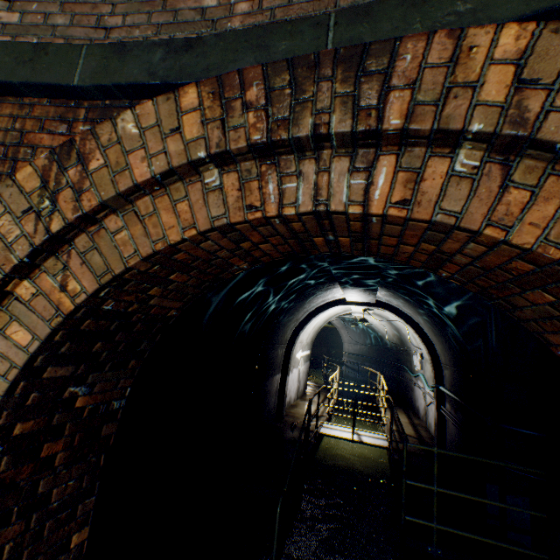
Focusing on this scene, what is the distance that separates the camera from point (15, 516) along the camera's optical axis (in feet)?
5.21

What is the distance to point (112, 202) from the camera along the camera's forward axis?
55.4 inches

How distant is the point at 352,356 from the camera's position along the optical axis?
17.9m

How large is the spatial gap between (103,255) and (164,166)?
0.57m

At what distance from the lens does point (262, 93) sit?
4.20 ft

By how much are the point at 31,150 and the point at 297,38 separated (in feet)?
5.23

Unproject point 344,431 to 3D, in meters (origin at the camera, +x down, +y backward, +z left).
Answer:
(4.37, -8.05, -1.85)

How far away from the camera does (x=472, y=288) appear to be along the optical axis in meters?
1.59

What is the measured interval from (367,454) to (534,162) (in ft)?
33.7

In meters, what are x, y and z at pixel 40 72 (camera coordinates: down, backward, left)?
(-1.17, -1.58, 1.35)

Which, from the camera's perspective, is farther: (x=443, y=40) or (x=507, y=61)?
(x=443, y=40)

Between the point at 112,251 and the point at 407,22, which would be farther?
the point at 112,251

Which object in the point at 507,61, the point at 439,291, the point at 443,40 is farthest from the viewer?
the point at 439,291

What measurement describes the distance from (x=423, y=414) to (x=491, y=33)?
11.4 m

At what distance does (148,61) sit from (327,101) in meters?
1.05

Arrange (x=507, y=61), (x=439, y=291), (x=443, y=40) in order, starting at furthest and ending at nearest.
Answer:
(x=439, y=291) → (x=443, y=40) → (x=507, y=61)

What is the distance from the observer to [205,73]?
1426 millimetres

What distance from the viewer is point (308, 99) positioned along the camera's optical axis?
1216mm

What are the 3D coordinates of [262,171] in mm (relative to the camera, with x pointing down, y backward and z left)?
(-533, -1370, 88)

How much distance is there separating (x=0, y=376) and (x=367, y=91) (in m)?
2.18

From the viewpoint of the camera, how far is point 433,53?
1067 mm

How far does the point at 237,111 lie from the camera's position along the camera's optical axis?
130 cm

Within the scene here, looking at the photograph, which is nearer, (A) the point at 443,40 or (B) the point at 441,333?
(A) the point at 443,40
